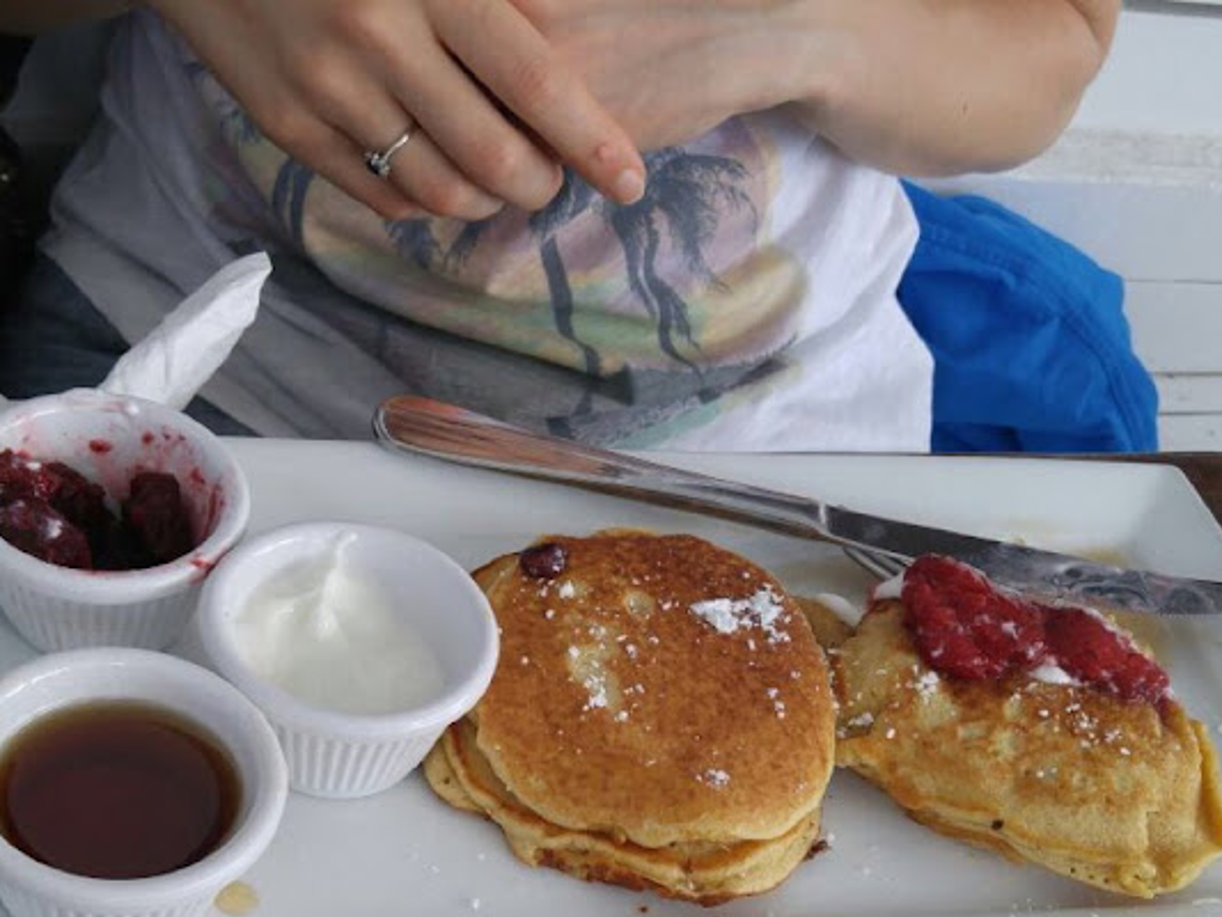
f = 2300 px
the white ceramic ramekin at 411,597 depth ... 22.2 inches
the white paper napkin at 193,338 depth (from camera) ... 23.0 inches
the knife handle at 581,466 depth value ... 24.9 inches
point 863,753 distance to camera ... 23.2 inches
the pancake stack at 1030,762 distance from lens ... 23.2 inches
